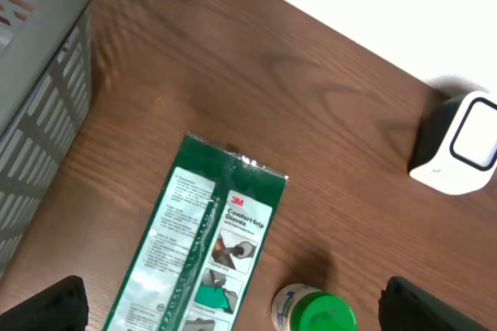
In the plane normal to the approach direction, the tool must move to align with the small green-lidded jar by 8.2 cm right and 22.0 cm down.
Along the tool axis, the small green-lidded jar sits beyond the tool tip by 18.5 cm.
The left/right gap between the gripper fingers and the green packet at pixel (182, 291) measures 5.6 cm left.
